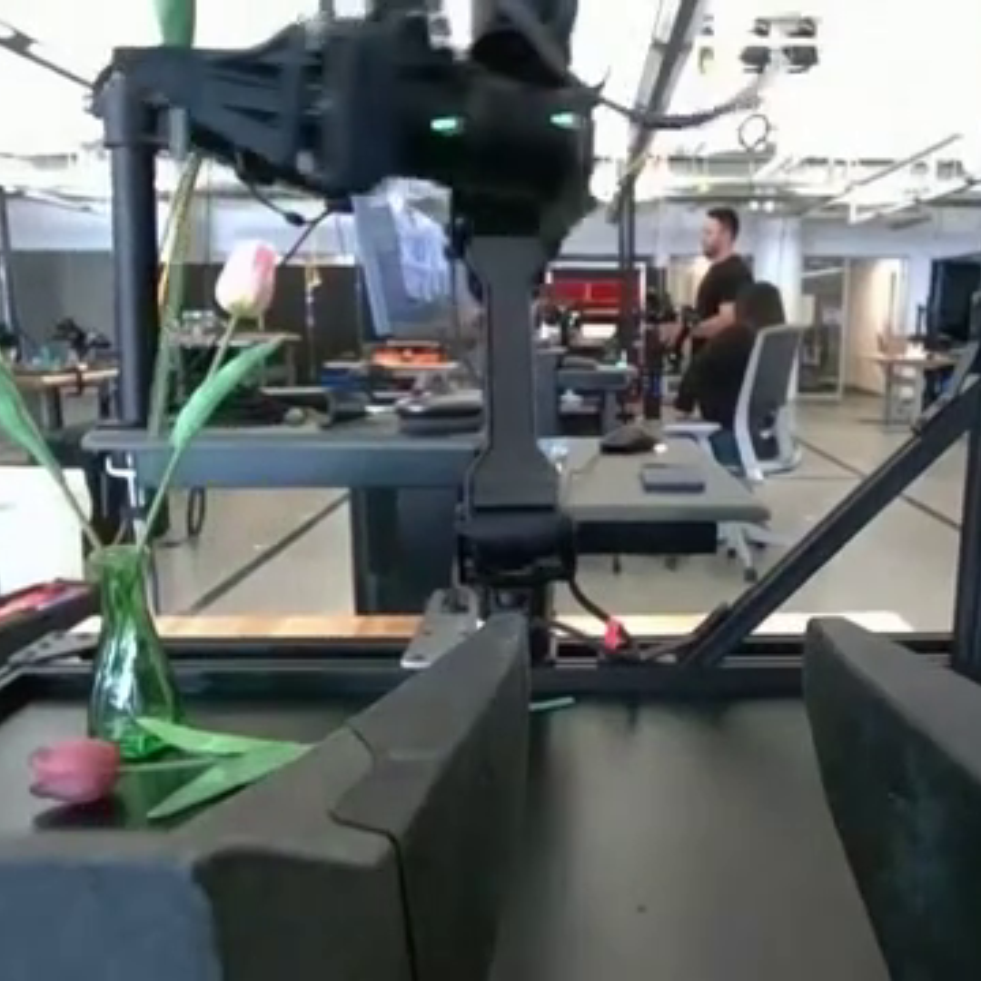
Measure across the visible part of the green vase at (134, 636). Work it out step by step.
Real size ≈ 12.9 cm
Edge pixels: (134, 549), (134, 758)
Size in the image = 758 - 549 = 209 px
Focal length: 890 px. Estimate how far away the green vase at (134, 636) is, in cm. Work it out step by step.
Distance = focal length · real size / size in the image = 890 · 12.9 / 209 = 54.9 cm
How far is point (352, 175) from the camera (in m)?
0.347
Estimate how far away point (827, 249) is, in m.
4.773
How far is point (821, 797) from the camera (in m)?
0.516
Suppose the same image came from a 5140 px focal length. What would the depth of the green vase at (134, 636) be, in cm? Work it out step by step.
Distance = focal length · real size / size in the image = 5140 · 12.9 / 209 = 317.3 cm
